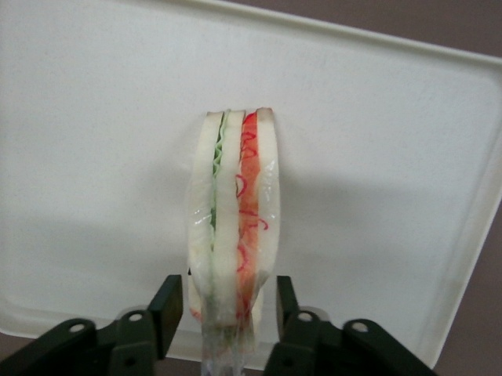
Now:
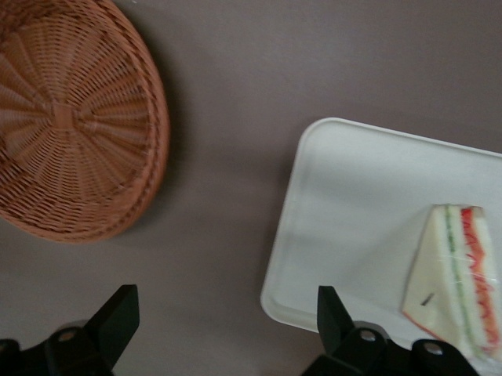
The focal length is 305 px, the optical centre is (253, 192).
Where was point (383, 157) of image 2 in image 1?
[115, 37]
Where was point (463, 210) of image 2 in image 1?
[246, 116]
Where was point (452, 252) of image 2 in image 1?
[215, 177]
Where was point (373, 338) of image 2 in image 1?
on the gripper
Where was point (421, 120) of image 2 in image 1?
out of view
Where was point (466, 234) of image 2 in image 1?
[244, 149]
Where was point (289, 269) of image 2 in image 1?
[16, 246]
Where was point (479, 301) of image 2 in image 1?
[240, 249]
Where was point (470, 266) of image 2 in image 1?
[237, 194]
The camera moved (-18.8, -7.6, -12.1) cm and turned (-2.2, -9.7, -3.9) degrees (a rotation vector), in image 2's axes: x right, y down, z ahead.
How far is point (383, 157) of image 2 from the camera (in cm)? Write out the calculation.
In image 1: (115, 37)
Lens distortion: small
Corrected for the turn = (115, 37) rotated by (2.2, 9.7, 3.9) degrees = (182, 24)
Parallax in x = 182 - 383 = -201 px
Pixels from centre = 182 - 253 = -71 px
Depth = (focal length × move right - pixels from centre × move ahead) / parallax = (305 × (-18.8) - (-71) × (-12.1)) / (-201) = (-5734 - 859.1) / (-201) = -6593.1 / (-201) = 32.8 cm
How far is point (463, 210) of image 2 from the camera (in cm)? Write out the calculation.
In image 1: (246, 116)
Lens distortion: small
Corrected for the turn = (246, 116) rotated by (2.2, 9.7, 3.9) degrees = (304, 104)
Parallax in x = 304 - 463 = -159 px
Pixels from centre = 304 - 253 = 51 px
Depth = (focal length × move right - pixels from centre × move ahead) / parallax = (305 × (-18.8) - 51 × (-12.1)) / (-159) = (-5734 - (-617.1)) / (-159) = -5116.9 / (-159) = 32.2 cm
